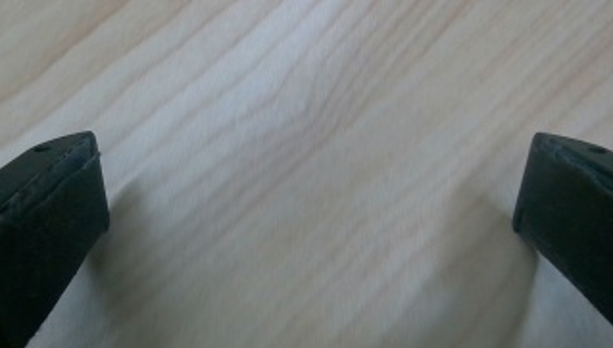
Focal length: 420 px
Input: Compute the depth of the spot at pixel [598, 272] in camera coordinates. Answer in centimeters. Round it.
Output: 7 centimeters
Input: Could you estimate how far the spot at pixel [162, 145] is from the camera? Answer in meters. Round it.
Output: 0.10 meters
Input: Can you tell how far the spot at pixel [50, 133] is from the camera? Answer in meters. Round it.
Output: 0.10 meters
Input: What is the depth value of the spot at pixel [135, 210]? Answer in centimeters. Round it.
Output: 10 centimeters
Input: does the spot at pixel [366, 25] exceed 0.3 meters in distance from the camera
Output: no
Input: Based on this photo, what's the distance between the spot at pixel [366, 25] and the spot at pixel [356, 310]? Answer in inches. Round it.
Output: 3 inches
